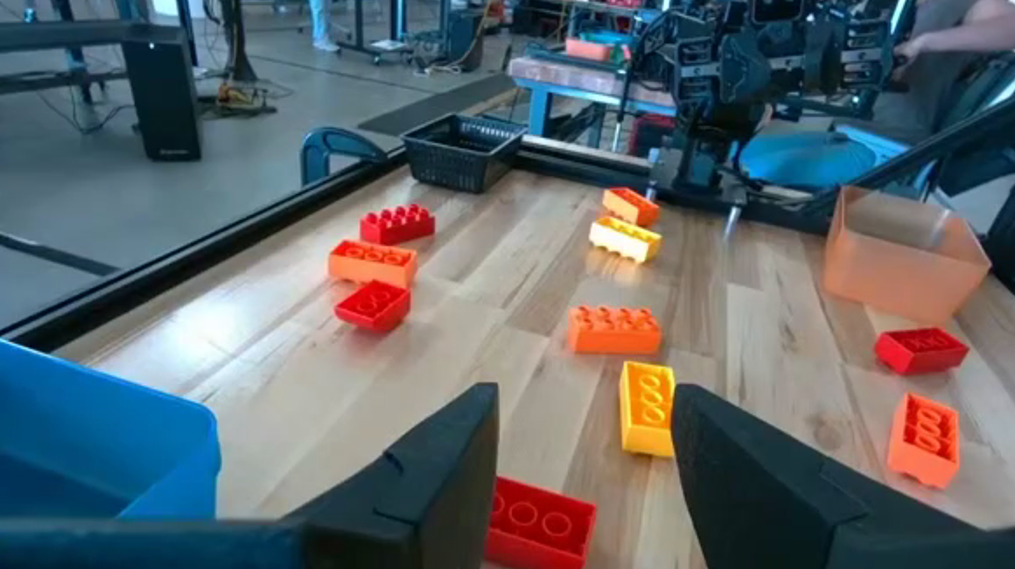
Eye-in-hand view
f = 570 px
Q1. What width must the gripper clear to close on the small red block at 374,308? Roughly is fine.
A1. 4 cm

